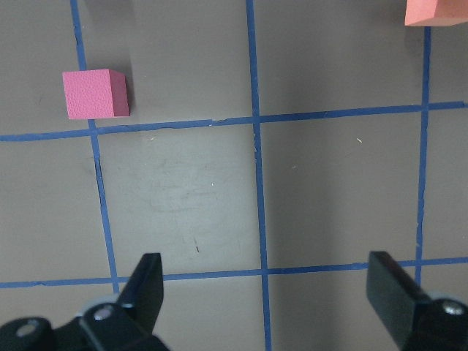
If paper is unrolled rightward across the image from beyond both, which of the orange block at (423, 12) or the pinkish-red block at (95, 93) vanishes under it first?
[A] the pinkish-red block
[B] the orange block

[A] the pinkish-red block

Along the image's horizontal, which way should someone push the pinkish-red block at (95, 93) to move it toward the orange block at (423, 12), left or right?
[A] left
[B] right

[B] right

